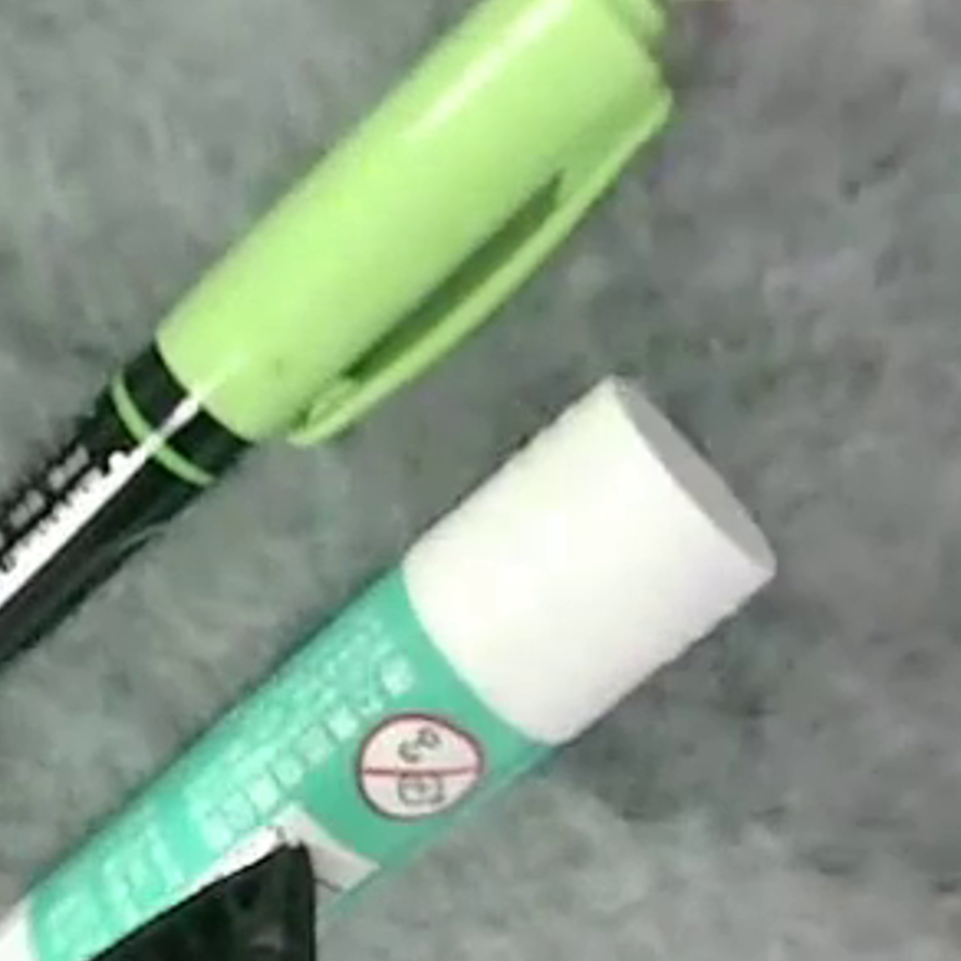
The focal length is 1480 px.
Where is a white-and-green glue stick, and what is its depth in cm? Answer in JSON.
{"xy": [600, 551], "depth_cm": 11.0}
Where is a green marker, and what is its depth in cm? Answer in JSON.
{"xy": [521, 116], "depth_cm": 10.4}
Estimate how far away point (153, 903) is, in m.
0.126
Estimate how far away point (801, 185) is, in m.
0.113
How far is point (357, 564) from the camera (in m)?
0.129
